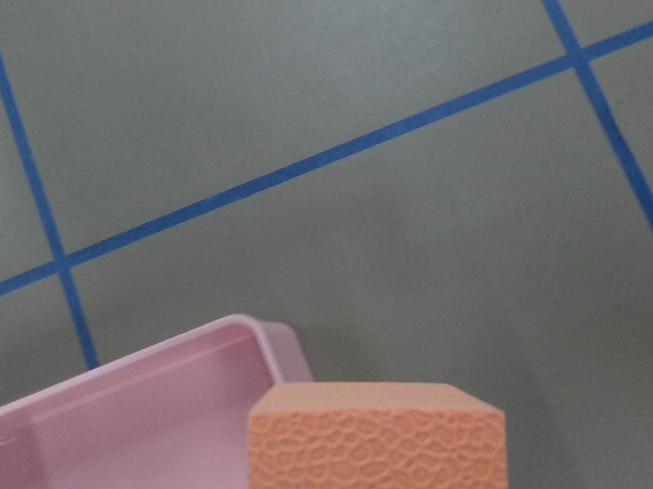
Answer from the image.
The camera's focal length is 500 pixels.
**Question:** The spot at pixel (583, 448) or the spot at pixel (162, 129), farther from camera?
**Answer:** the spot at pixel (162, 129)

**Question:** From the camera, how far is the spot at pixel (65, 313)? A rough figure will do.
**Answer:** 0.37 m

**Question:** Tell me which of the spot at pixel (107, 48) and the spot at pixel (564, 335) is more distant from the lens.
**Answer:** the spot at pixel (107, 48)

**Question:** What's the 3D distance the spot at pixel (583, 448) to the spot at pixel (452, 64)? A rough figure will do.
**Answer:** 0.27 m

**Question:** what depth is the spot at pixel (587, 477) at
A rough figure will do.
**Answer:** 0.31 m

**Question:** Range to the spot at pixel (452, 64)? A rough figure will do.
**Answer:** 0.34 m

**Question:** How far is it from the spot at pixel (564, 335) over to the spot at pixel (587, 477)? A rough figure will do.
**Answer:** 0.09 m

